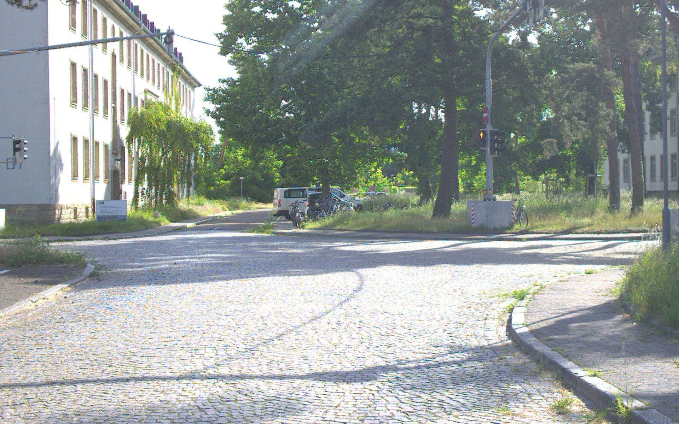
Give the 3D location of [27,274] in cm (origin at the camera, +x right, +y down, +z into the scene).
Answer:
(-564, 120, 2201)

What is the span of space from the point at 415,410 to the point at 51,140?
1780 inches

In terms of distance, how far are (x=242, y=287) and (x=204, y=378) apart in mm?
9304

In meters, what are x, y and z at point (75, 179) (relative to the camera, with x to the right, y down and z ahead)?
(-11.75, -1.27, 54.47)

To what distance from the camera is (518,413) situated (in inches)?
337

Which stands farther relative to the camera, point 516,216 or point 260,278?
point 516,216

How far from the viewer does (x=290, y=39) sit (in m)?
60.5

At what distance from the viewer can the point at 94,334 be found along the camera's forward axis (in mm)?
13329

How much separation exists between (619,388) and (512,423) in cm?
124

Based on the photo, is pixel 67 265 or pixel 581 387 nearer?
pixel 581 387

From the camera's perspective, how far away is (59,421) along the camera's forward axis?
26.8ft

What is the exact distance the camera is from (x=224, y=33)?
61.0 m

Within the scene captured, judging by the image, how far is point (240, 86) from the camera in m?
61.3

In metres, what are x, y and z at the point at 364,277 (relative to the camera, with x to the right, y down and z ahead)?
(0.47, 1.22, 21.25)

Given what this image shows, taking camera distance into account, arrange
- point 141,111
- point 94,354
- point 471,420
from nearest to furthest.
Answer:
point 471,420 < point 94,354 < point 141,111

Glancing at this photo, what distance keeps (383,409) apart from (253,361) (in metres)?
2.67

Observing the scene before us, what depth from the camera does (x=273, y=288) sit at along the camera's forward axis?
1902cm

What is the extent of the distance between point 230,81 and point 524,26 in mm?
24213

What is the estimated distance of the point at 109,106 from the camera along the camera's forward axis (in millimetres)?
63432

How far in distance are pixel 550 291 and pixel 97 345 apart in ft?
25.1

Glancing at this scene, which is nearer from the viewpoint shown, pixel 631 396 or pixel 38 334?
pixel 631 396

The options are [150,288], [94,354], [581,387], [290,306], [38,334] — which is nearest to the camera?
[581,387]

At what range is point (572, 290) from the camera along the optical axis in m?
17.7
